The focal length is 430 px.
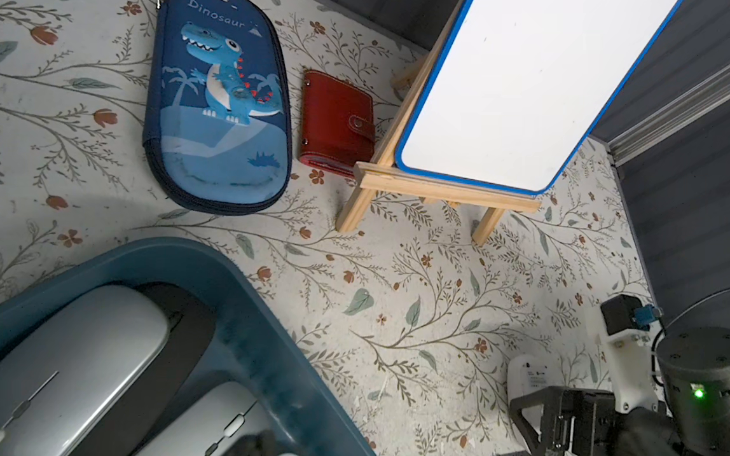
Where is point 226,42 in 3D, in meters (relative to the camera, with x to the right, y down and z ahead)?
(-0.118, -0.155, 0.403)

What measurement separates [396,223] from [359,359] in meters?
0.142

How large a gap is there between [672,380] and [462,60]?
26.2 centimetres

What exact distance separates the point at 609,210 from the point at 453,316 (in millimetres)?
437

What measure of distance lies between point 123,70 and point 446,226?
1.103ft

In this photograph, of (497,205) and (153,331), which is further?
(497,205)

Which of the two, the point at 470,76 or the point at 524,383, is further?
the point at 524,383

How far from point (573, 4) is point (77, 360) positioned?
0.400m

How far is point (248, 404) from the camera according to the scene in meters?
0.318

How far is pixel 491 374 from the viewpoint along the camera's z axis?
0.450 metres

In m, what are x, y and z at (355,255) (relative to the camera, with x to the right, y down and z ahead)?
(-0.005, 0.024, 0.428)

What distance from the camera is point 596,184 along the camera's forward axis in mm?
713

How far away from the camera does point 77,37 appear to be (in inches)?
15.18

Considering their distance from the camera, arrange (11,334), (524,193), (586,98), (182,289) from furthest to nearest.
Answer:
1. (524,193)
2. (586,98)
3. (182,289)
4. (11,334)

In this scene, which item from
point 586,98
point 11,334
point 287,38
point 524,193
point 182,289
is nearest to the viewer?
point 11,334

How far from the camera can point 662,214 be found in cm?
74.1

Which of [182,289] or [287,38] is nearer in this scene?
[182,289]

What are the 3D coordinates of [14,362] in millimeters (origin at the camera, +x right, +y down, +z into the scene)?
(-177, 64, 260)

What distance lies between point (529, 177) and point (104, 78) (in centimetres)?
39.4

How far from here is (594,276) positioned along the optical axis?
0.606m

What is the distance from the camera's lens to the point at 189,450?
0.943 feet

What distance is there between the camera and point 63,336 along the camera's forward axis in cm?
26.8

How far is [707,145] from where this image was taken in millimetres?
686
